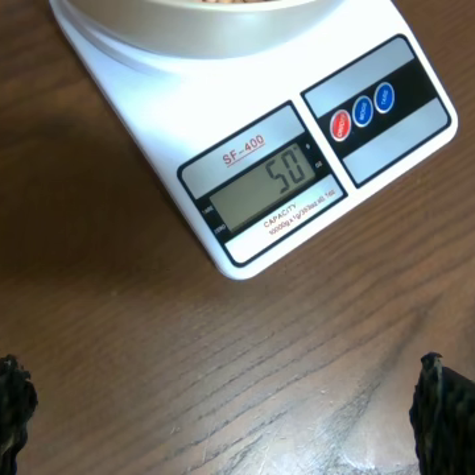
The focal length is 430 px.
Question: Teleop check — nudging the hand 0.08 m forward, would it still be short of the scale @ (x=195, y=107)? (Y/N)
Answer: Y

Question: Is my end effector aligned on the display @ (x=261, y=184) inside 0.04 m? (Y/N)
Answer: Y

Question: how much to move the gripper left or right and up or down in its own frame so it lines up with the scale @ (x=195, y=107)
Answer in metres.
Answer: It's 0.014 m left and 0.039 m up in the gripper's frame.

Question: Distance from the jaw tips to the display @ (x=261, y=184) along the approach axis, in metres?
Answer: Around 0.124 m forward.

